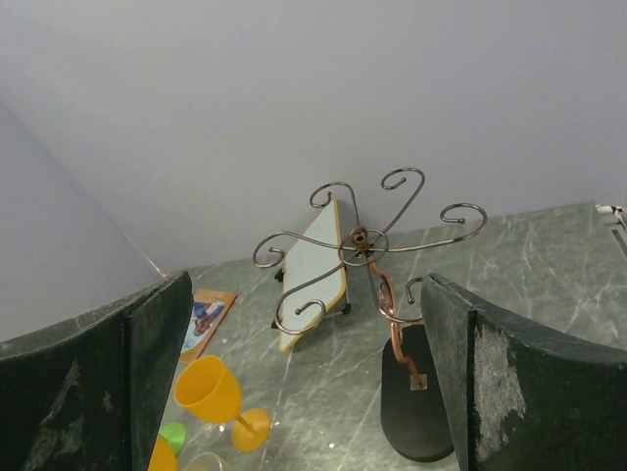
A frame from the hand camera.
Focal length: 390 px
What's the camera's distance to point [182, 46], in inches?

27.6 inches

If you stretched a string from point [196, 17] straight to point [531, 376], how long would it be, in inches?

29.8 inches

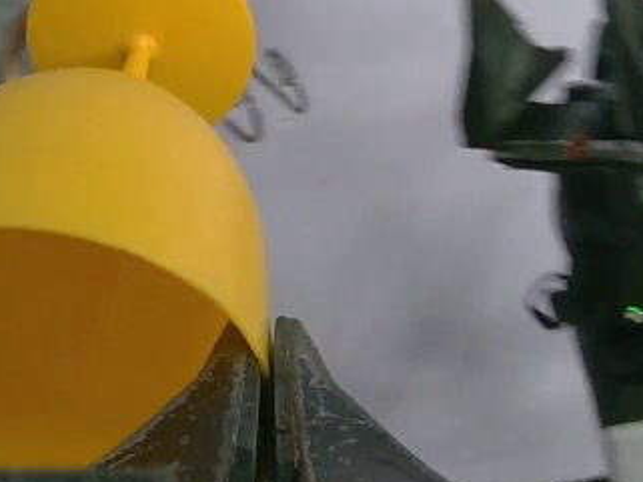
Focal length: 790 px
What's the camera's distance to point [605, 241], in inches?

16.7 inches

If you stretched a string from point [543, 427] straight to point [197, 335], how long would it be, in inches?

31.2 inches

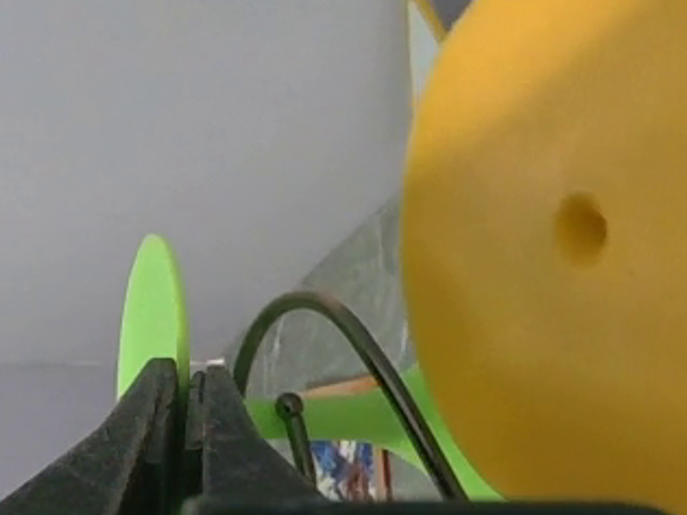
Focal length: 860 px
What's the camera's distance to point [79, 225], in inches?

26.7 inches

If you stretched a string from point [83, 494] straight to point [232, 201], how long would it be, in inches?

24.4 inches

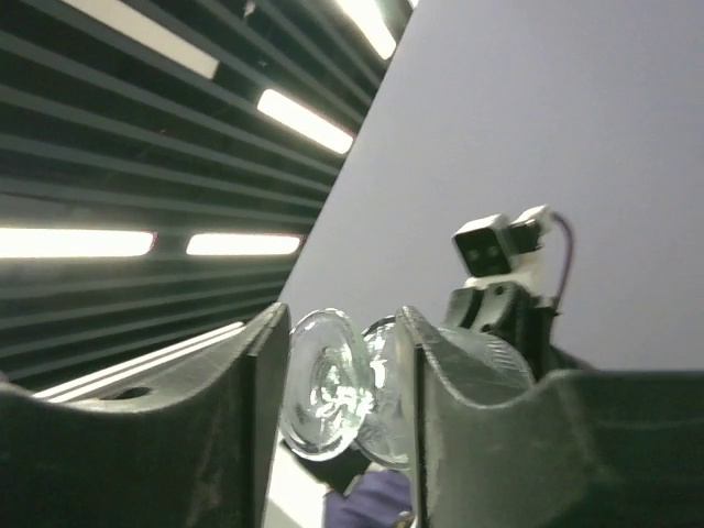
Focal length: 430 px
What's the camera's distance to point [209, 169], in inches?

84.0 inches

If you stretched a string from point [317, 64] straight to point [659, 310], how long would it be, in inches?

87.0 inches

